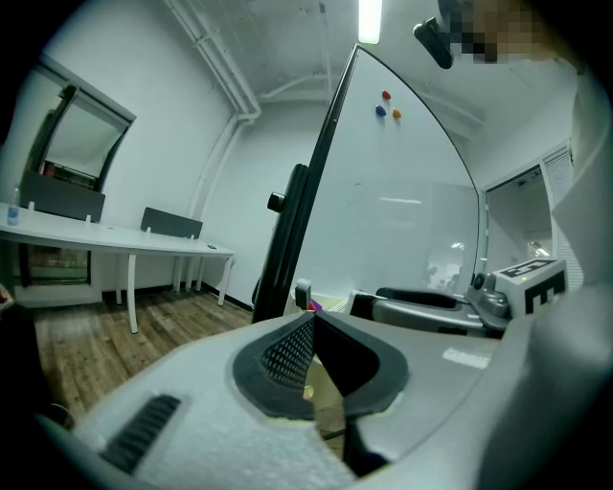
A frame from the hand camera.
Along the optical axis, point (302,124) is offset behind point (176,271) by 0.28 m.
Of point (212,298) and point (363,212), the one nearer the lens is point (363,212).
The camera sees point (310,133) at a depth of 1.74 m.
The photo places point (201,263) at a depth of 1.79 m.
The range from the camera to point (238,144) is 1.86 m.
